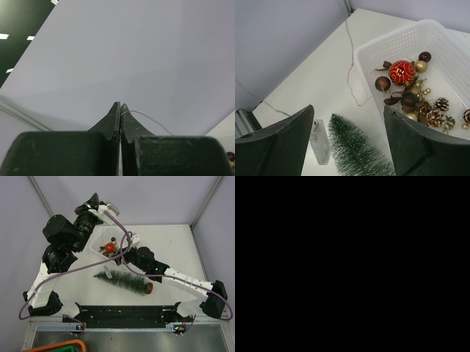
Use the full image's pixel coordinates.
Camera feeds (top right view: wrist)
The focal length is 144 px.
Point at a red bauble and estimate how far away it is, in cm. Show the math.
Pixel: (402, 72)
Endpoints: (390, 78), (414, 67)
Span in pixels = √((414 − 390)² + (78 − 67)²) = 26 px
Actual span ≈ 7.1 cm
Depth = focal length × actual span / span in pixels = 144 × 7.1 / 26 = 39.3 cm
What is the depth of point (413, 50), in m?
0.484
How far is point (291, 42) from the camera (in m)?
0.644
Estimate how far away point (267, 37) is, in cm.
56.5
